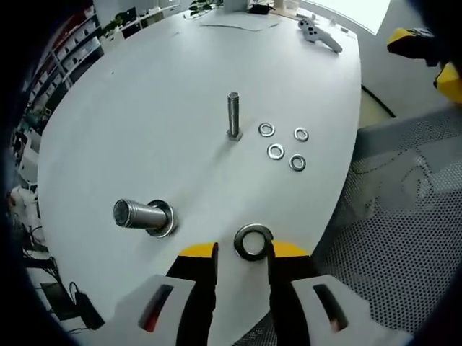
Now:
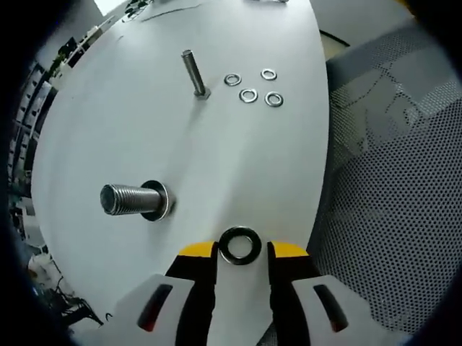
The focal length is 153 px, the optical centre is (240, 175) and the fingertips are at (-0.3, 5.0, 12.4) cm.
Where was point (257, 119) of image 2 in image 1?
[276, 177]
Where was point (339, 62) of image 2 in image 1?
[369, 134]
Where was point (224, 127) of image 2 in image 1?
[243, 175]
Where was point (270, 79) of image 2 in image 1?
[300, 140]
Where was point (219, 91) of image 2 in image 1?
[250, 137]
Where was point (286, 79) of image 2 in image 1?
[316, 143]
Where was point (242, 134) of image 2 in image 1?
[257, 188]
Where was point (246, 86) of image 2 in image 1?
[276, 140]
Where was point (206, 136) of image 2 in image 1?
[224, 178]
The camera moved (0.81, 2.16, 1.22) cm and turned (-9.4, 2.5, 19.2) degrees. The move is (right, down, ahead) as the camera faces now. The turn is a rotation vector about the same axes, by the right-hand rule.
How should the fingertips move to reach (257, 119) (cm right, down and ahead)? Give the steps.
In image 1: (276, 177)
Lens distortion: too large to triangulate
Depth ≈ 13.9 cm
Right of the camera ≈ 1.6 cm
Down from the camera ≈ -5.4 cm
From the fingertips = (right, down, depth) - fingertips = (1.6, -5.4, 13.9) - (-0.3, 5.0, 12.4) = (1.9, -10.4, 1.5) cm
If I closed now, would that point be between the fingertips? no
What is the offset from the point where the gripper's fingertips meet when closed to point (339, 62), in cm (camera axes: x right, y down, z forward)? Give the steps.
In image 1: (369, 134)
Lens distortion: too large to triangulate
Depth ≈ 14.4 cm
Right of the camera ≈ 14.7 cm
Down from the camera ≈ -16.9 cm
From the fingertips = (right, down, depth) - fingertips = (14.7, -16.9, 14.4) - (-0.3, 5.0, 12.4) = (15.0, -21.9, 2.0) cm
If I closed now, would that point be between the fingertips? no
